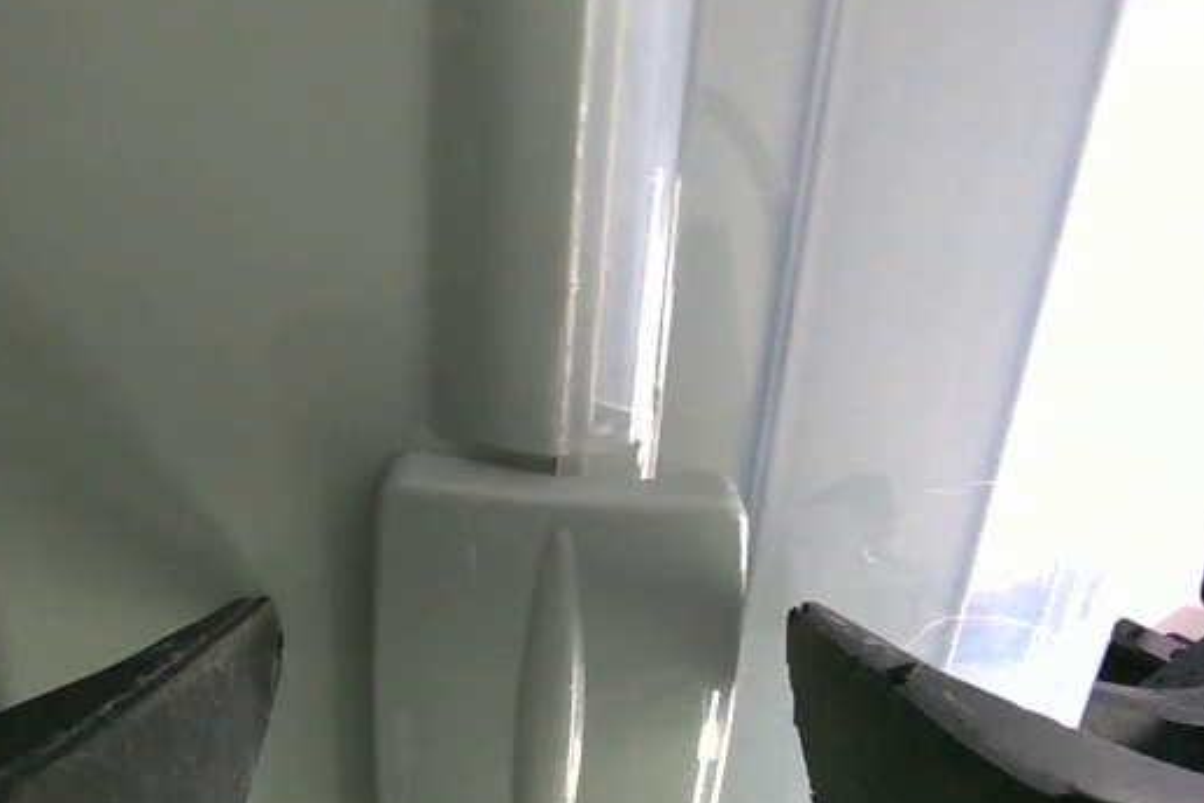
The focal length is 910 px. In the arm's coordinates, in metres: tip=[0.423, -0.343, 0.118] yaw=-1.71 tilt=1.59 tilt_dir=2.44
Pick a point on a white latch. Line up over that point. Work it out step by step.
White latch: pixel (556, 694)
Going straight down, the gripper lands at: (305, 618)
Gap right in the image ≈ 0.013 m
Gap up in the image ≈ 0.011 m, ignoring height (the point only appears below the landing spot because of the viewpoint)
Image right, in the arm's axes = (cos(yaw), sin(yaw)) = (cos(-1.71), sin(-1.71)) = (-0.139, -0.990)
Image up, in the arm's axes = (-sin(yaw), cos(yaw)) = (0.990, -0.139)
Move = gap right · image right + gap up · image up = 0.013 · (-0.139, -0.990) + 0.011 · (0.990, -0.139) = (0.009, -0.014) m
New position = tip + move = (0.423, -0.343) + (0.009, -0.014) = (0.432, -0.357) m
Distance to move = √(0.009² + (-0.014)²) = 0.017 m
Lined up before the move (within 0.02 m)? 0.017 < 0.02, so yes
